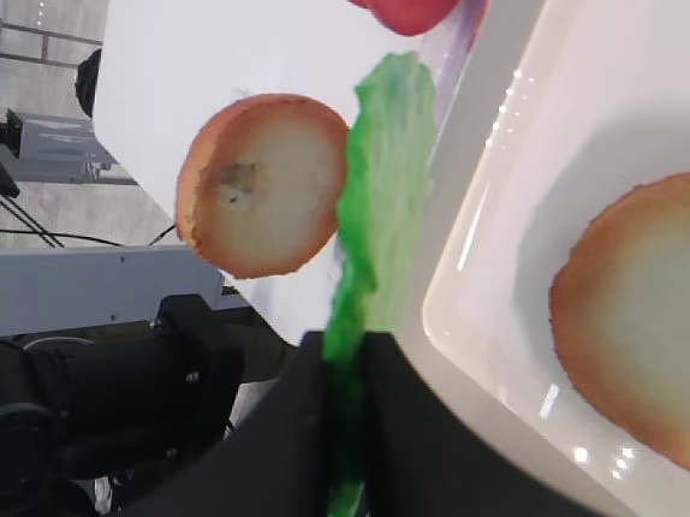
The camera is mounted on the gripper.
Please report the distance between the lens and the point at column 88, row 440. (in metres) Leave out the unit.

0.41

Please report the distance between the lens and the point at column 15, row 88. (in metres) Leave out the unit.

3.96

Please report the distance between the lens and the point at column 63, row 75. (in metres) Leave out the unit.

3.33

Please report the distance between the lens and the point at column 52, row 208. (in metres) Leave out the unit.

3.77

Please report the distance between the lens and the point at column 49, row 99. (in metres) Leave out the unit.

3.50

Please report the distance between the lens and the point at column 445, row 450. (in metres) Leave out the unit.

0.08

